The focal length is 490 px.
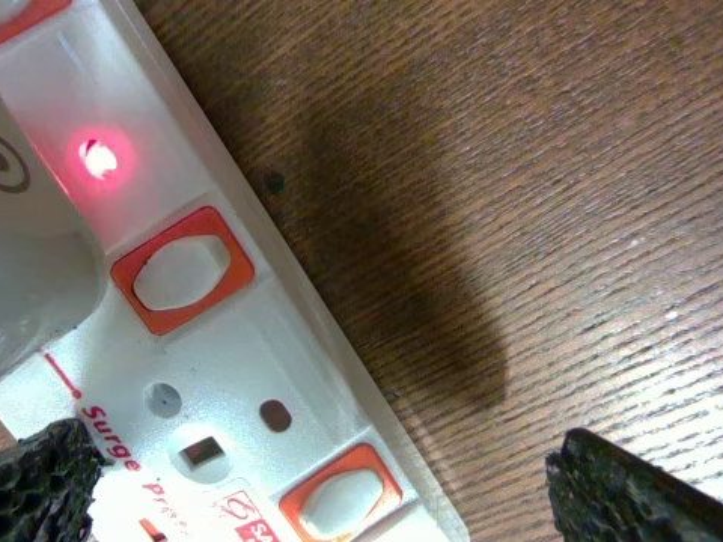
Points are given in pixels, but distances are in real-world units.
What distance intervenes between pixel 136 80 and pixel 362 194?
47 mm

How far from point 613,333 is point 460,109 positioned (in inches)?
2.31

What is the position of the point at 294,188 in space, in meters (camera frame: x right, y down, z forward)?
(-0.014, -0.017, 0.103)

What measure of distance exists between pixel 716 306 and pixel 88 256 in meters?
0.121

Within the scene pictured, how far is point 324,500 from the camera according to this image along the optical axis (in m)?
0.094

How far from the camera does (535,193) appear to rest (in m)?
0.102

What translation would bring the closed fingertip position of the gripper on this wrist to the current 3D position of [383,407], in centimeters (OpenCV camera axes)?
(1.1, -0.4, 1.5)

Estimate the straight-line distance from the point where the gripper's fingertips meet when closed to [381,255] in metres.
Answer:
0.041

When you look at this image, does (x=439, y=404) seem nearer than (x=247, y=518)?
No

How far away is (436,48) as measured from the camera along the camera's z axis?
0.315ft

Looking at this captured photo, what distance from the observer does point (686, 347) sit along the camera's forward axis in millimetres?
110

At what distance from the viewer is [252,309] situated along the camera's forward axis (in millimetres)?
87

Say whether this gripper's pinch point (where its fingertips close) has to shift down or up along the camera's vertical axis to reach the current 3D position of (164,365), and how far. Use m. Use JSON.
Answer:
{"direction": "up", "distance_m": 0.017}

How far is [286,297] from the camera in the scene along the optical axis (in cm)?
8.9

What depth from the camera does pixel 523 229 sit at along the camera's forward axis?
4.09 inches

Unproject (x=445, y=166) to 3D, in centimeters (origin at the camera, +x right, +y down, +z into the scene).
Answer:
(1.7, -2.1, 10.1)

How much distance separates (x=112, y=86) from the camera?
0.079 meters

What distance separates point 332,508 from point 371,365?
0.031 meters

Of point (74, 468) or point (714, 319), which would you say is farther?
point (714, 319)

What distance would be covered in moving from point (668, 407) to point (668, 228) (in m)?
0.041

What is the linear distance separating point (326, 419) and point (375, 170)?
0.051m

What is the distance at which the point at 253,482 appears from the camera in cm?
9.3

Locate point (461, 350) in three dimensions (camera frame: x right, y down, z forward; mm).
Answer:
(22, 18, 111)

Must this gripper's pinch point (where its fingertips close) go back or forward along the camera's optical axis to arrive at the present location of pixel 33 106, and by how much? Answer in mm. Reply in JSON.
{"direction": "back", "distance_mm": 18}
